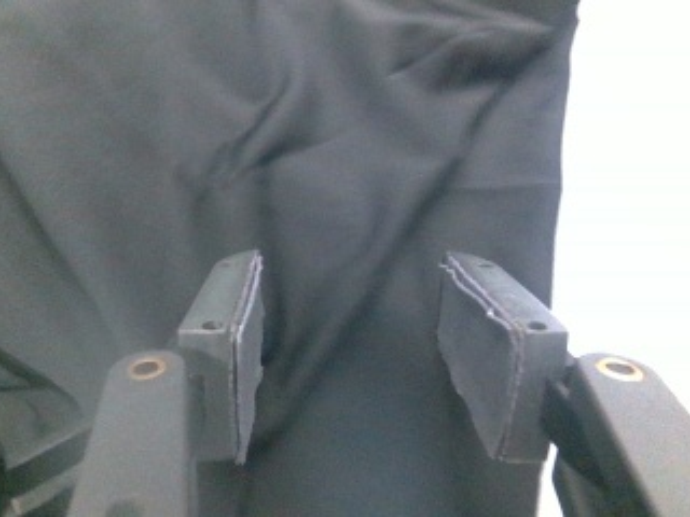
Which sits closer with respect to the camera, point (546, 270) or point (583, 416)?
point (583, 416)

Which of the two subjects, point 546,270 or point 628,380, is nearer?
point 628,380

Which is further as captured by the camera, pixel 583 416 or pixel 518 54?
pixel 518 54

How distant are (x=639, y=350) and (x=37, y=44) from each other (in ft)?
0.792

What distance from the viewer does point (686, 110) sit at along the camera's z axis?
0.197 metres

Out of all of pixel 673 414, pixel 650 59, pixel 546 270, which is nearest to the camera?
pixel 673 414

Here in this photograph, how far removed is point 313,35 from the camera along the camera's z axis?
0.193 meters

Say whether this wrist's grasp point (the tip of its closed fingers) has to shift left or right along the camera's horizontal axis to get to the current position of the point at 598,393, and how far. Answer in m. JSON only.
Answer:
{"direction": "right", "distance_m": 0.033}

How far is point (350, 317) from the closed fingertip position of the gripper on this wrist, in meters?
0.040

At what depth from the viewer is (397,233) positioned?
166 mm

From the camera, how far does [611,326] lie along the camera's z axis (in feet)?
0.482

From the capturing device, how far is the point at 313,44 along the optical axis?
0.628ft

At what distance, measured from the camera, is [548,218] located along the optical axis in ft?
0.550

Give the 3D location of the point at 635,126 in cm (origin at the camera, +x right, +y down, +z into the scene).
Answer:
(11.2, -5.1, 18.9)

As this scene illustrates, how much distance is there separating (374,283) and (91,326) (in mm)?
98

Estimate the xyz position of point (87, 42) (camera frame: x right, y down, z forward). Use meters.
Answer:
(-0.105, -0.089, 0.183)

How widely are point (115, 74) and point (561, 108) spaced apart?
6.98 inches

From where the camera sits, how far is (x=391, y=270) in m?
0.160

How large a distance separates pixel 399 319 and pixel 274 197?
0.063 meters

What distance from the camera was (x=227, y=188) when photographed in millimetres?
171

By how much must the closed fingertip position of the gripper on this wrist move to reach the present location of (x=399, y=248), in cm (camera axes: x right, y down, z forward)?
(1.8, -1.0, 5.2)

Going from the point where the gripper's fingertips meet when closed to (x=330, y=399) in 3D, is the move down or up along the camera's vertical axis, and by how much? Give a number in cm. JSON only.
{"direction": "down", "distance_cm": 3.5}

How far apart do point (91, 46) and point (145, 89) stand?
30mm

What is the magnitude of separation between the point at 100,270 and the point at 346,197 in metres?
0.091

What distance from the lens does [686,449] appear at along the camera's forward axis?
5.7cm

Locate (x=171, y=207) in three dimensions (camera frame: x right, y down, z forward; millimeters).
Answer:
(-64, -19, 168)

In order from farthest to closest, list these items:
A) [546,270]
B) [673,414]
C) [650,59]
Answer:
[650,59], [546,270], [673,414]
